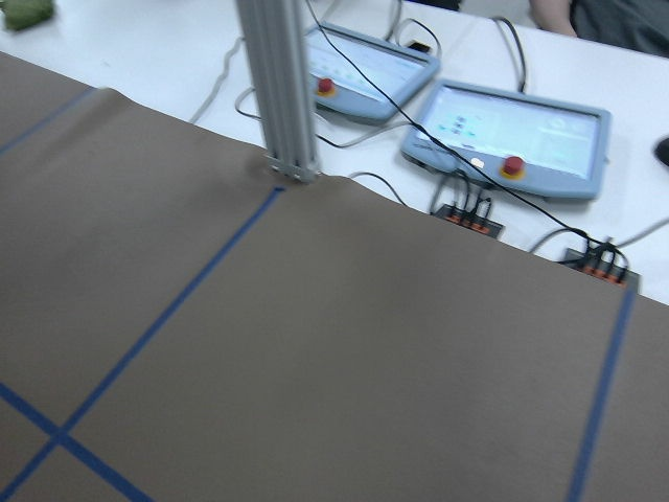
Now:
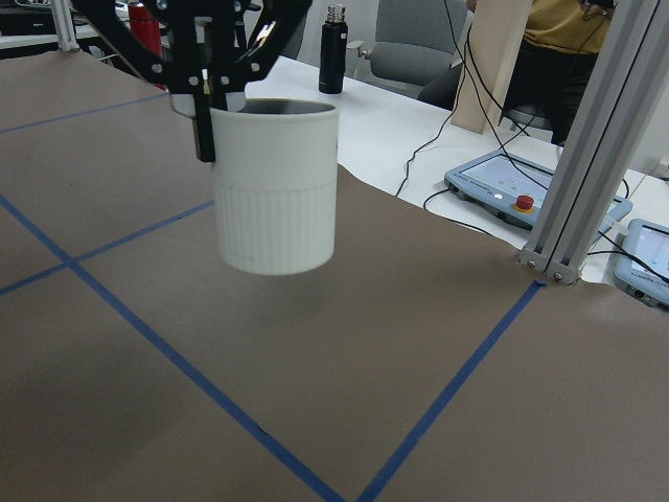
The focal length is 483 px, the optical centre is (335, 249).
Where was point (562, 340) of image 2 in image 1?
[283, 243]
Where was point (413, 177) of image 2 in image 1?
[233, 72]
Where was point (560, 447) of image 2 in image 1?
[245, 346]
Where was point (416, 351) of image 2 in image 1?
[142, 284]
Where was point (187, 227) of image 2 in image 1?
out of view
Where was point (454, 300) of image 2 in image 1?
[193, 223]
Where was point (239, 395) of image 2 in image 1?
out of view
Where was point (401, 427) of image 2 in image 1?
[110, 358]
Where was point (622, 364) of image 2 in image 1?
[329, 256]
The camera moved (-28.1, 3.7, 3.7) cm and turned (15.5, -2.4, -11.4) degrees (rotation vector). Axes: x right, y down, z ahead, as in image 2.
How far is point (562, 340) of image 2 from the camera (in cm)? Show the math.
In image 1: (283, 243)
Lens distortion: small
With the camera's turn undone = (283, 243) rotated by (-15.5, 2.4, 11.4) degrees = (291, 367)
Parallax in x = 291 - 562 = -271 px
Pixels from centre = 291 - 335 = -44 px
Depth = (focal length * move right - pixels from centre * move ahead) / parallax = (483 * (-28.1) - (-44) * 3.7) / (-271) = (-13572.3 - (-162.8)) / (-271) = -13409.5 / (-271) = 49.5 cm
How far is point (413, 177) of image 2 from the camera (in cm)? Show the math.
In image 1: (233, 72)
Lens distortion: small
With the camera's turn undone = (233, 72) rotated by (-15.5, 2.4, 11.4) degrees = (282, 197)
Parallax in x = 282 - 413 = -131 px
Pixels from centre = 282 - 335 = -53 px
Depth = (focal length * move right - pixels from centre * move ahead) / parallax = (483 * (-28.1) - (-53) * 3.7) / (-131) = (-13572.3 - (-196.1)) / (-131) = -13376.2 / (-131) = 102.1 cm
